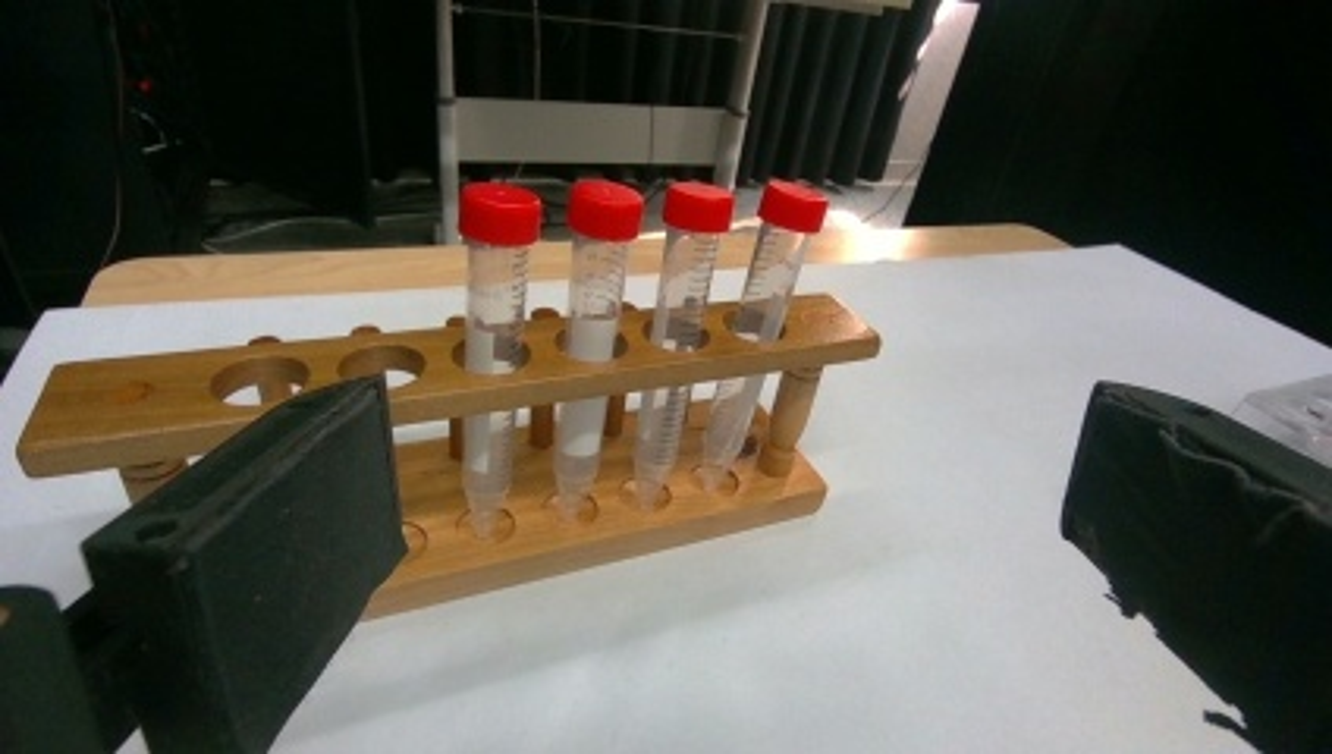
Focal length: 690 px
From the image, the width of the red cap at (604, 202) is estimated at 2.0 centimeters.
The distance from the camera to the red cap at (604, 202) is 18.6 centimeters.
